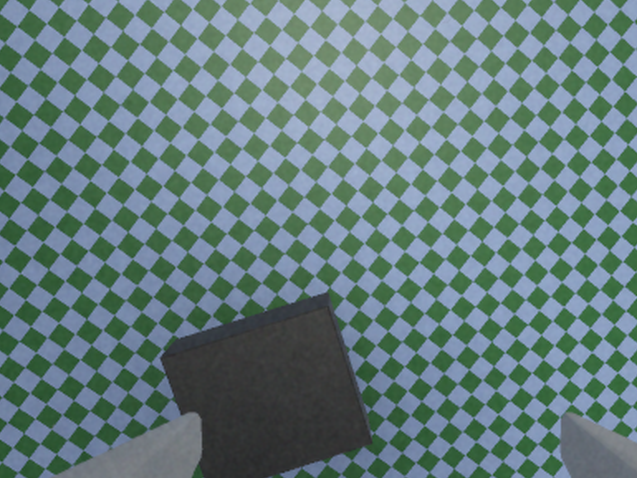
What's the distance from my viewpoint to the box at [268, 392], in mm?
The camera sees the box at [268, 392] at a depth of 242 millimeters.
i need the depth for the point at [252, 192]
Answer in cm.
From where the picture was taken, the point at [252, 192] is about 26.1 centimeters away.
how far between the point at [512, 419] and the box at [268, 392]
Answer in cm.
The vector from the point at [512, 419] to the box at [268, 392] has a length of 11.6 centimeters.
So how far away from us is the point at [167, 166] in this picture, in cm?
From where the picture was taken, the point at [167, 166] is about 26.0 centimeters away.
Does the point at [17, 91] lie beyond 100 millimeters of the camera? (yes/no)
Yes.
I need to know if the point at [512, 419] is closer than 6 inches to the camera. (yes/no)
No.
